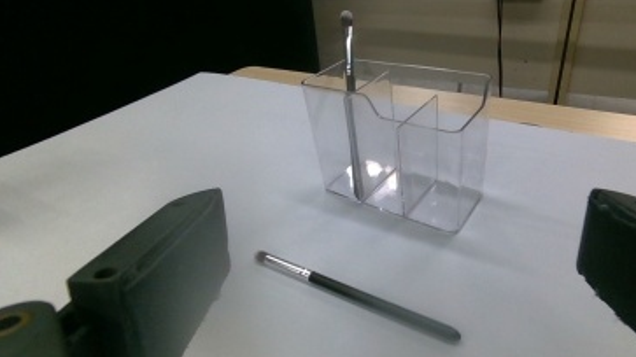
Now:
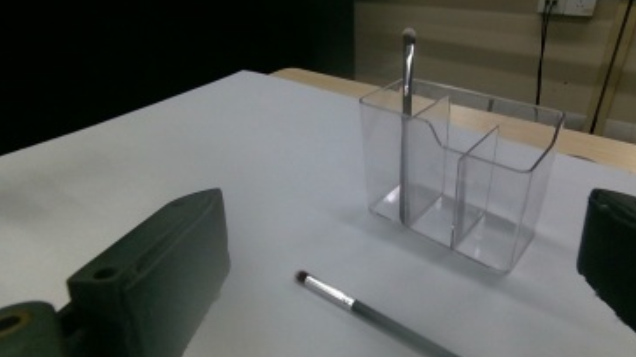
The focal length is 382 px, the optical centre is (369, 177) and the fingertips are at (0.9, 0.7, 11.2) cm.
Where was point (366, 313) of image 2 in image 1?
[322, 282]
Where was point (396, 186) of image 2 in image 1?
[349, 165]
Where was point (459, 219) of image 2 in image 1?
[408, 188]
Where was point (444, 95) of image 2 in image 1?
[383, 71]
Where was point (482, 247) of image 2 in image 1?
[431, 212]
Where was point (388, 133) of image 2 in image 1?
[333, 113]
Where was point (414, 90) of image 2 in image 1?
[356, 69]
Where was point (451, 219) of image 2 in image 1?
[400, 189]
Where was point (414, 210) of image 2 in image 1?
[367, 186]
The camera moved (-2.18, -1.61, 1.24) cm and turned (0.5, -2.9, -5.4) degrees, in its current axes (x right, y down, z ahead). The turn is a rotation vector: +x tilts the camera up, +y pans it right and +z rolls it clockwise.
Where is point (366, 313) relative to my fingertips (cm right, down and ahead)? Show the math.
Same point in image 1: (322, 282)
Lens distortion: small
With the camera's turn undone = (322, 282) rotated by (-0.5, 2.9, 5.4) degrees = (332, 281)
Parallax in x = 332 - 366 = -34 px
Pixels from centre = 332 - 369 = -37 px
Depth = (focal length * move right - pixels from centre * move ahead) / parallax = (382 * (-2.18) - (-37) * 1.24) / (-34) = (-832.76 - (-45.88)) / (-34) = -786.88 / (-34) = 23.1 cm
Right of the camera = (x - centre x) * depth / focal length = (366 - 369) * 23.1 / 382 = -0.2 cm
Down from the camera = (y - centre y) * depth / focal length = (313 - 177) * 23.1 / 382 = 8.2 cm
Offset = (right, down, depth) - fingertips = (-0.2, 8.2, 23.1) - (0.9, 0.7, 11.2) = (-1.1, 7.5, 11.9) cm
Between the fingers? no
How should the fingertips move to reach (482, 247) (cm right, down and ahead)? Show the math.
Same point in image 1: (431, 212)
Lens distortion: small
With the camera's turn undone = (431, 212) rotated by (-0.5, 2.9, 5.4) degrees = (447, 222)
Parallax in x = 447 - 482 = -35 px
Pixels from centre = 447 - 369 = 78 px
Depth = (focal length * move right - pixels from centre * move ahead) / parallax = (382 * (-2.18) - 78 * 1.24) / (-35) = (-832.76 - 96.72) / (-35) = -929.48 / (-35) = 26.6 cm
Right of the camera = (x - centre x) * depth / focal length = (482 - 369) * 26.6 / 382 = 7.9 cm
Down from the camera = (y - centre y) * depth / focal length = (247 - 177) * 26.6 / 382 = 4.9 cm
Offset = (right, down, depth) - fingertips = (7.9, 4.9, 26.6) - (0.9, 0.7, 11.2) = (7.0, 4.2, 15.4) cm
Between the fingers? no
